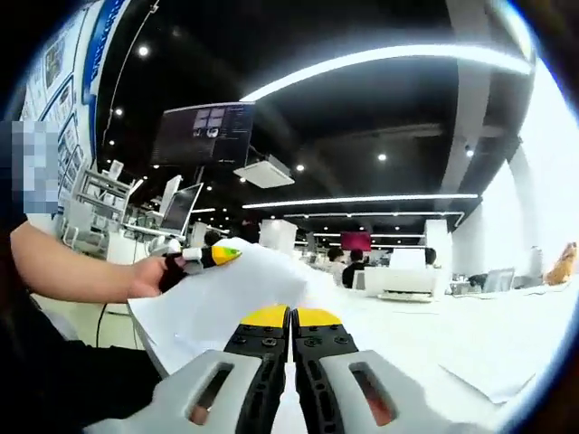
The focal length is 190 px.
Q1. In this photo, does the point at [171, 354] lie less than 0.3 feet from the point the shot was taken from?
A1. no

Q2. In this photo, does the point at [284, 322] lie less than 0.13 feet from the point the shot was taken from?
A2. no

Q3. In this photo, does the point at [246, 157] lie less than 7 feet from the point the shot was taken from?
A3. yes

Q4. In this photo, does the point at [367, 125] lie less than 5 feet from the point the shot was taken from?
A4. no

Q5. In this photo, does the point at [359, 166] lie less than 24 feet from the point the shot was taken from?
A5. yes

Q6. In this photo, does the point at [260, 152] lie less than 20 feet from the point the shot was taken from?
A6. yes

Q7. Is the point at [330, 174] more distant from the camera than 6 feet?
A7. yes

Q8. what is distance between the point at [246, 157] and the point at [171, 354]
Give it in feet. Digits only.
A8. 2.7

